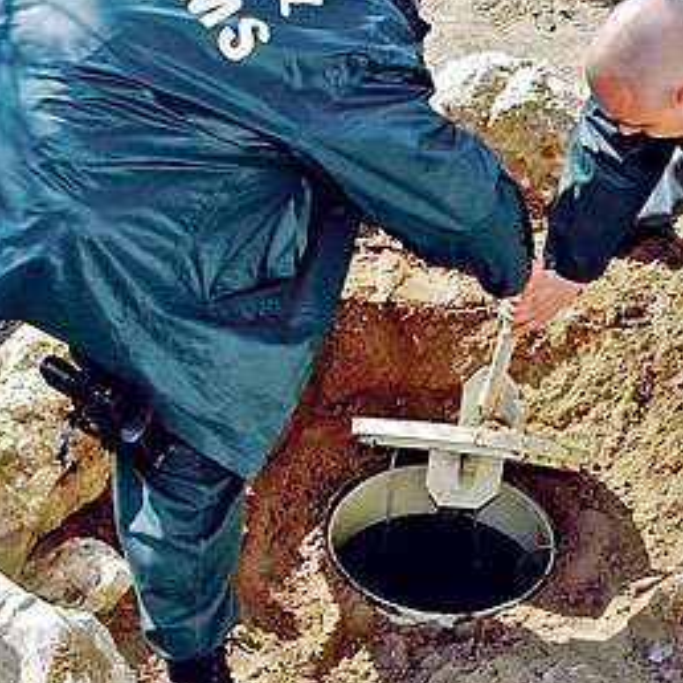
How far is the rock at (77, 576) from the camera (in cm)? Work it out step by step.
Edge pixels: (23, 578), (132, 579)
Physical size ≈ 24.2 cm
Size in the image = sqrt((132 - 23)^2 + (579 - 578)^2) = 109 px
Focal length ≈ 1500 px
Depth = focal length * physical size / size in the image = 1500 * 24.2 / 109 = 333.0 cm
